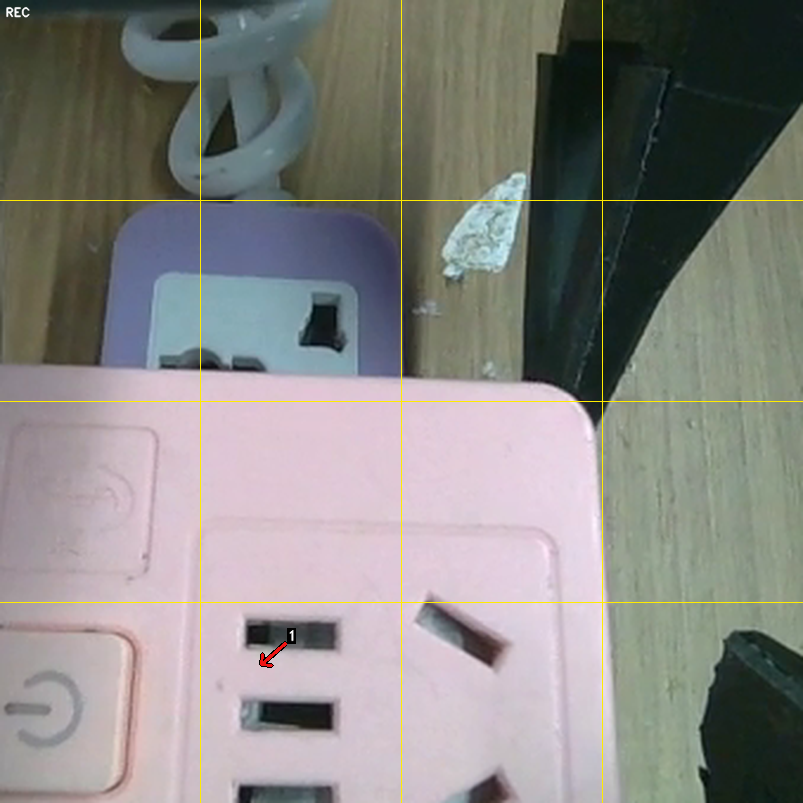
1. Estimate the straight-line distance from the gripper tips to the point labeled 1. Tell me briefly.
The gap from the gripper tips to the point labeled 1 is around 2 centimeters.
